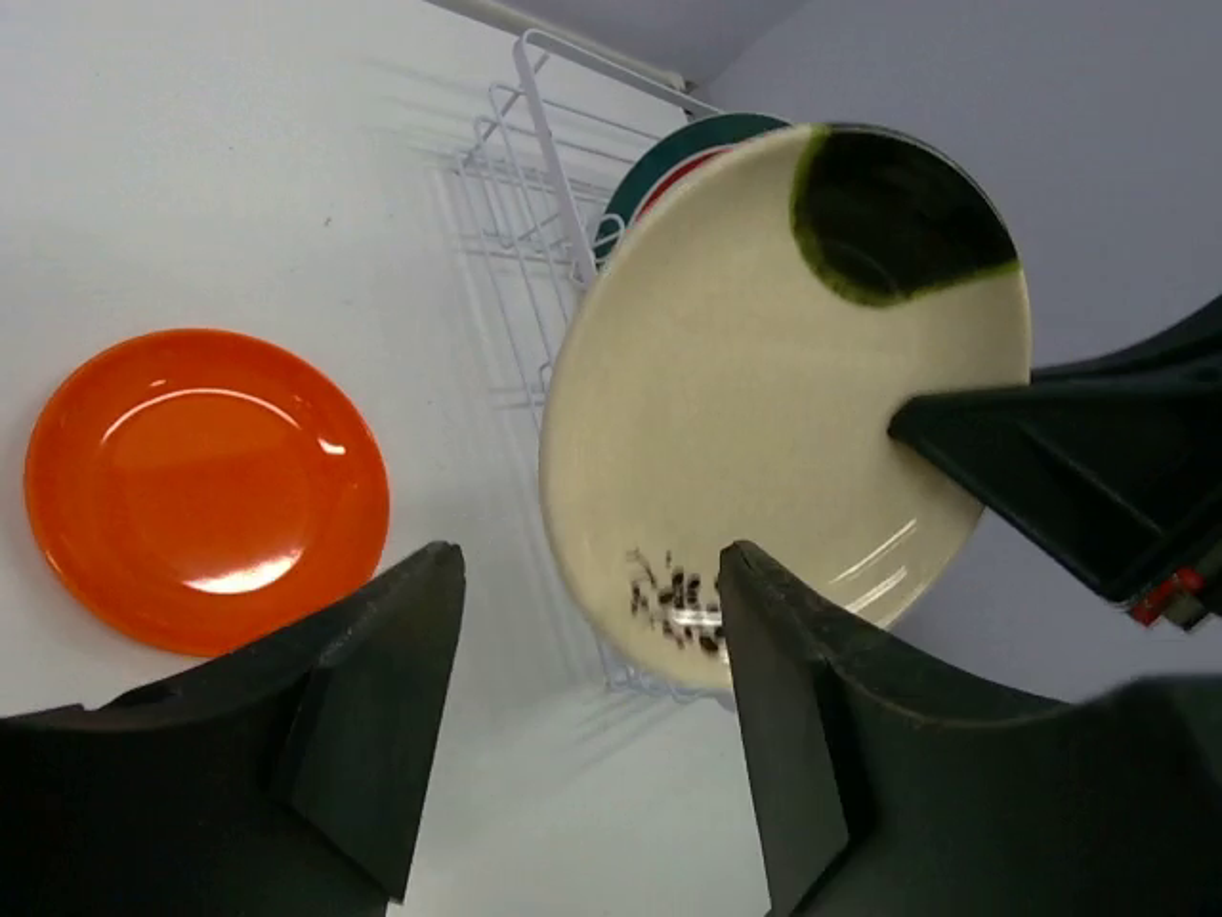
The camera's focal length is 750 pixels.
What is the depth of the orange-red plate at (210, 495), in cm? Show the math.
Actual span ≈ 14.6 cm
Edge pixels: (47, 557), (356, 411)
Span in pixels = √((356 − 47)² + (557 − 411)²) = 342 px
Distance = focal length × actual span ÷ span in pixels = 750 × 14.6 ÷ 342 = 32.0 cm
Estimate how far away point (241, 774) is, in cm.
6.5
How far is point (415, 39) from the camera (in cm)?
52.3
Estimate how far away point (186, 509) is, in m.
0.323
